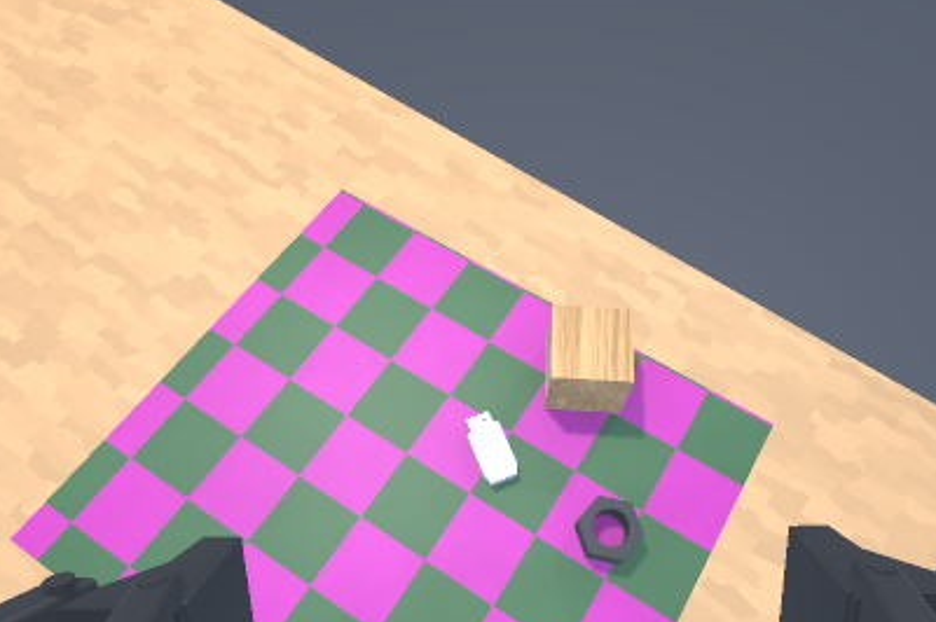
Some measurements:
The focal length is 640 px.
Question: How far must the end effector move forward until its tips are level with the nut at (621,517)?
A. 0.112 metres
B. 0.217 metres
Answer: B

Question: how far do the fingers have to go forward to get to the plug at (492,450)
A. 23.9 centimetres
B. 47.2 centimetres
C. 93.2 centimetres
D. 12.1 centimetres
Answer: A

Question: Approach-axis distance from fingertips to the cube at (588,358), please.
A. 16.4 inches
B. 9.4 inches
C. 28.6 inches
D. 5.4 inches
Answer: B

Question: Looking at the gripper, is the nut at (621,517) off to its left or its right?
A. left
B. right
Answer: B

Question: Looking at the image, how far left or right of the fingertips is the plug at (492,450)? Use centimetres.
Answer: 1.0 centimetres left

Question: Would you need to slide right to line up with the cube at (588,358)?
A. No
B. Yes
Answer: B

